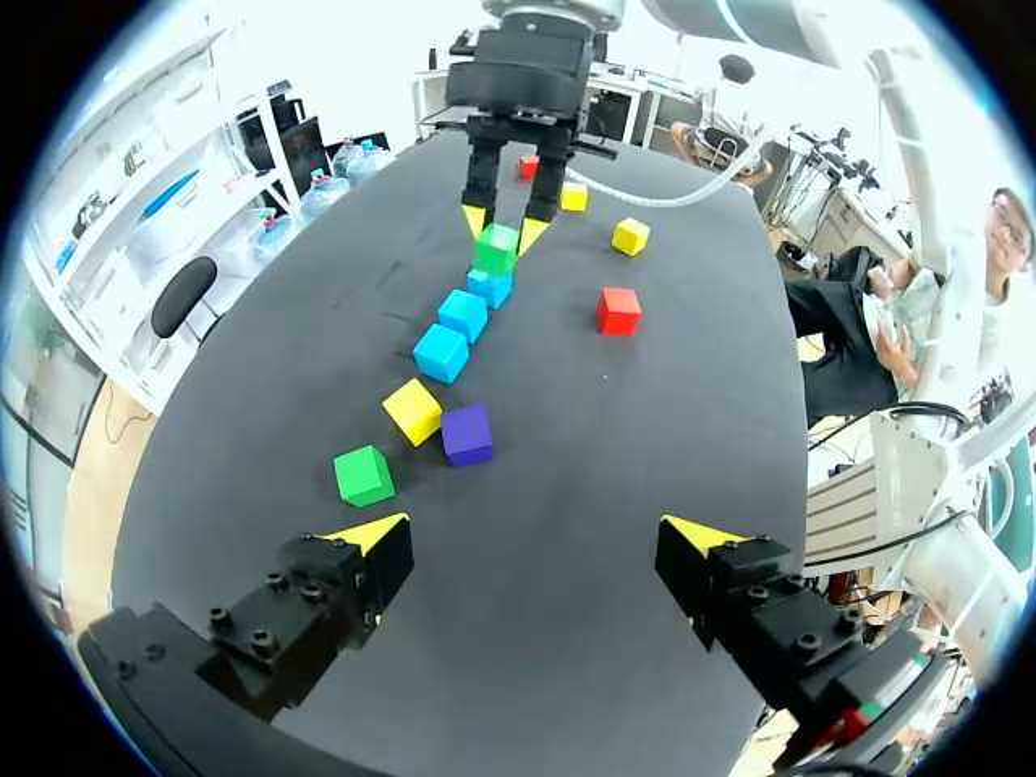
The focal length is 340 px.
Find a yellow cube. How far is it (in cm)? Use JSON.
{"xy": [415, 411], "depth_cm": 21.9}
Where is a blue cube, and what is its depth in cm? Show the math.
Location: (441, 352)
Endpoints: (429, 376), (452, 331)
Apparent size = sqrt((452 - 429)^2 + (376 - 331)^2) = 51 px
Physical size ≈ 3.8 cm
Depth = focal length * physical size / apparent size = 340 * 3.8 / 51 = 25.3 cm
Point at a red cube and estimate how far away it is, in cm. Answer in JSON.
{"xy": [620, 306], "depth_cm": 27.5}
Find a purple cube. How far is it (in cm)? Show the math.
Location: (465, 428)
Endpoints: (461, 409), (472, 463)
Apparent size = sqrt((472 - 461)^2 + (463 - 409)^2) = 55 px
Physical size ≈ 3.6 cm
Depth = focal length * physical size / apparent size = 340 * 3.6 / 55 = 22.3 cm
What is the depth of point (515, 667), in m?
0.167
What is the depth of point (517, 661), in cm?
16.9
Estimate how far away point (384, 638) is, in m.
0.168
